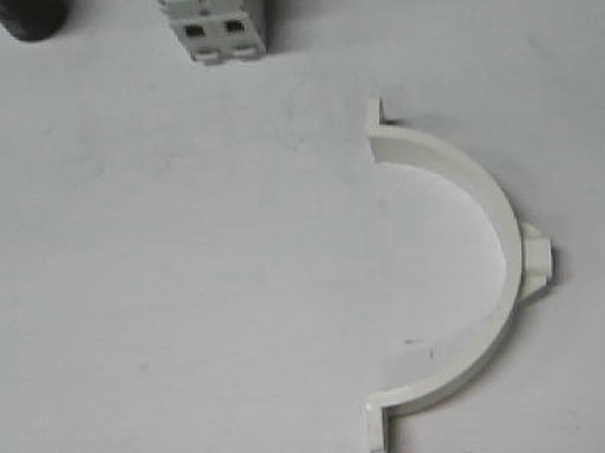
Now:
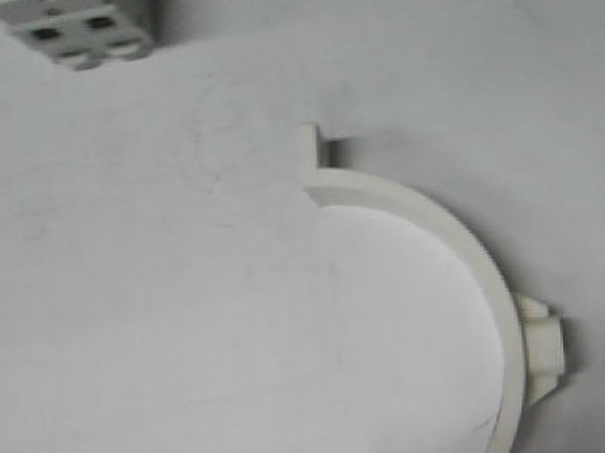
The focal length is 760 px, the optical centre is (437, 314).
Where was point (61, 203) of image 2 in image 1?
[185, 150]
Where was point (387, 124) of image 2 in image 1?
[429, 111]
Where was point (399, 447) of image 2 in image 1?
[421, 330]
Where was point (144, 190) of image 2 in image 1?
[248, 145]
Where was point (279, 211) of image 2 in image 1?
[345, 163]
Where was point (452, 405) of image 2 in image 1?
[463, 303]
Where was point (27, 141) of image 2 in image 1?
[166, 108]
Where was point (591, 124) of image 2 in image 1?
[577, 118]
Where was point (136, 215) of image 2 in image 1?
[240, 161]
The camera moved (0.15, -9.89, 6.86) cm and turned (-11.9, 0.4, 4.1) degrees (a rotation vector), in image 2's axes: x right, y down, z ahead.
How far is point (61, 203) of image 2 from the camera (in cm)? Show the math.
In image 1: (185, 150)
Lens distortion: small
Corrected for the turn = (185, 150) rotated by (11.9, -0.4, -4.1) degrees = (144, -5)
Disparity in y = -5 - 203 = -208 px
Pixels from centre = -5 - 314 = -319 px
Depth = (focal length * move down - pixels from centre * move ahead) / disparity = (760 * (-9.89) - (-319) * 6.86) / (-208) = (-7516.4 - (-2188.34)) / (-208) = -5328.06 / (-208) = 25.6 cm
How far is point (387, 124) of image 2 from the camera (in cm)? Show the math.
In image 1: (429, 111)
Lens distortion: small
Corrected for the turn = (429, 111) rotated by (11.9, -0.4, -4.1) degrees = (401, -69)
Disparity in y = -69 - 124 = -193 px
Pixels from centre = -69 - 314 = -383 px
Depth = (focal length * move down - pixels from centre * move ahead) / disparity = (760 * (-9.89) - (-383) * 6.86) / (-193) = (-7516.4 - (-2627.38)) / (-193) = -4889.02 / (-193) = 25.3 cm
